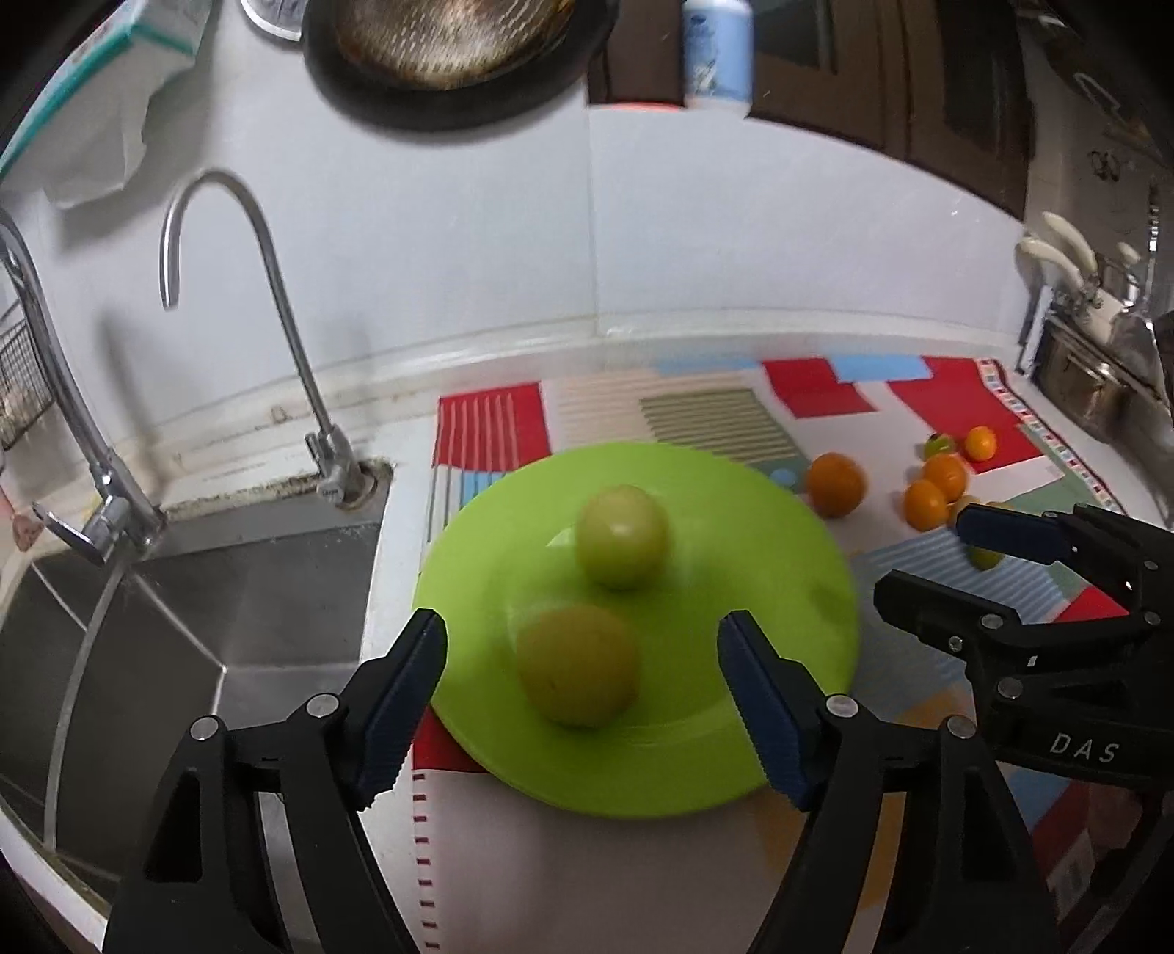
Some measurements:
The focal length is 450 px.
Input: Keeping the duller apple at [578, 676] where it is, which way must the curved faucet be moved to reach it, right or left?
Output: right
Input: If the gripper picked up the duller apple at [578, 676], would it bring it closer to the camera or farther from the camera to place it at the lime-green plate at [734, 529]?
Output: farther
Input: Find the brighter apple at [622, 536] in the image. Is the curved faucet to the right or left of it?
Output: left
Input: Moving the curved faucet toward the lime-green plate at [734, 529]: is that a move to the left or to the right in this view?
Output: right
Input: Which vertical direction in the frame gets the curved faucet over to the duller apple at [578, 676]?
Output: down
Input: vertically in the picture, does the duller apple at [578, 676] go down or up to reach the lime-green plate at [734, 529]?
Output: up
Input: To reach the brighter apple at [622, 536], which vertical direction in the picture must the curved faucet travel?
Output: down
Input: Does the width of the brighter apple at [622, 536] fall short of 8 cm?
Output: Yes
